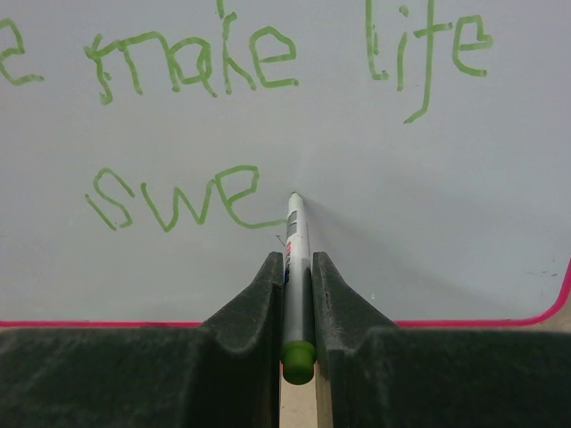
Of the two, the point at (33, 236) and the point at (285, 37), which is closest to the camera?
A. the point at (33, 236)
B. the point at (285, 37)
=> B.
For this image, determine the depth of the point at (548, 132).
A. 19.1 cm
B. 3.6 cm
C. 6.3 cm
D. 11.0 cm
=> A.
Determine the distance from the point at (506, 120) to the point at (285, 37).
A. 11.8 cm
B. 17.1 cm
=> A.
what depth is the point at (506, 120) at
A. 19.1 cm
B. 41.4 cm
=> A.
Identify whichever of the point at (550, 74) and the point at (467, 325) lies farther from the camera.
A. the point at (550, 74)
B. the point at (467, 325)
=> B.
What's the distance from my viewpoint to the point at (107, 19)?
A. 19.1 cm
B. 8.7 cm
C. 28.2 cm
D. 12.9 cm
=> A.
